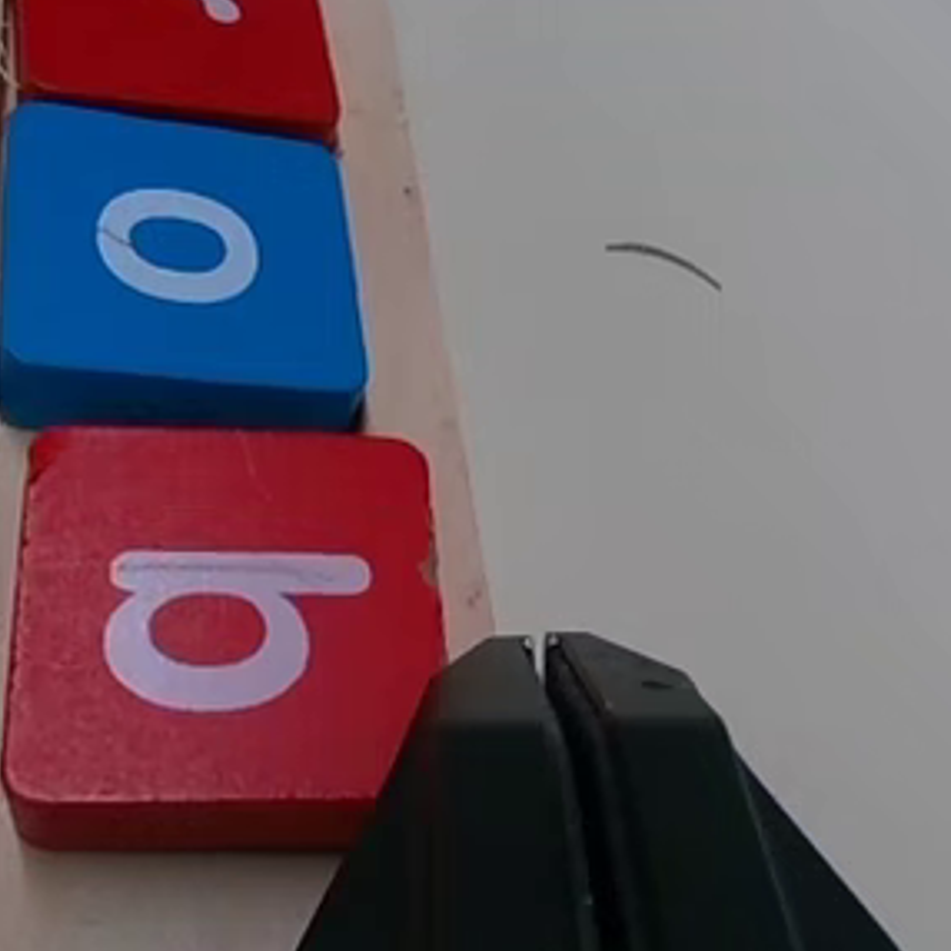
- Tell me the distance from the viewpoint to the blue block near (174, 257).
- 10.4 cm
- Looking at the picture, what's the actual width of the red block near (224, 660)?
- 3.1 cm
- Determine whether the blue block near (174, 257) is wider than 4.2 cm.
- nope
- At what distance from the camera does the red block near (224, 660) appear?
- 9.6 cm
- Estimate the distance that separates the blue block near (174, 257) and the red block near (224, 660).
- 3.3 cm
